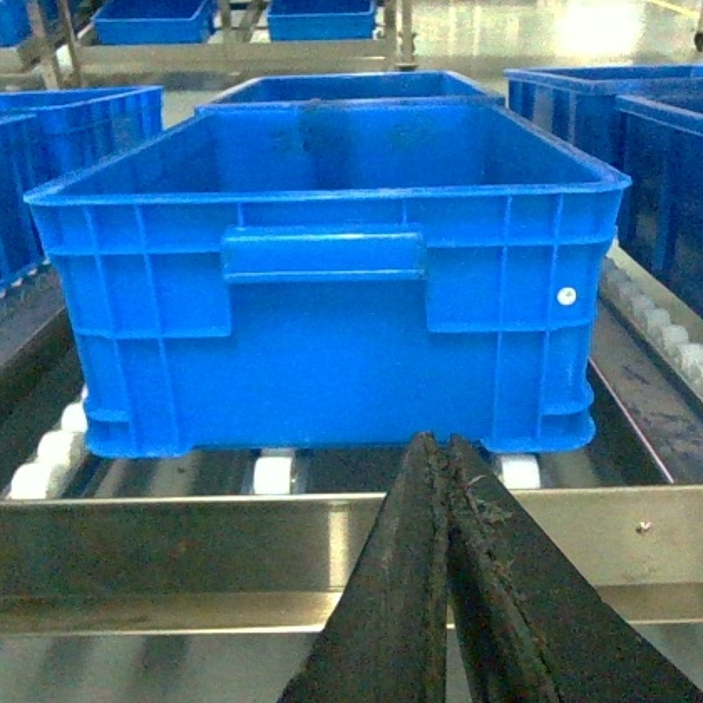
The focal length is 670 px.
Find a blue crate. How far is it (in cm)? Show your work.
Pixel: (328, 293)
Opposite edges: (55, 268), (600, 261)
Span in the image = sqrt((600 - 55)^2 + (268 - 261)^2) = 545 px
Real span ≈ 29.0 cm
Depth = focal length * real span / span in the image = 670 * 29.0 / 545 = 35.7 cm
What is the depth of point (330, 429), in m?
0.400
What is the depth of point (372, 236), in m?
0.333
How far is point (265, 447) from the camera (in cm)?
41.0
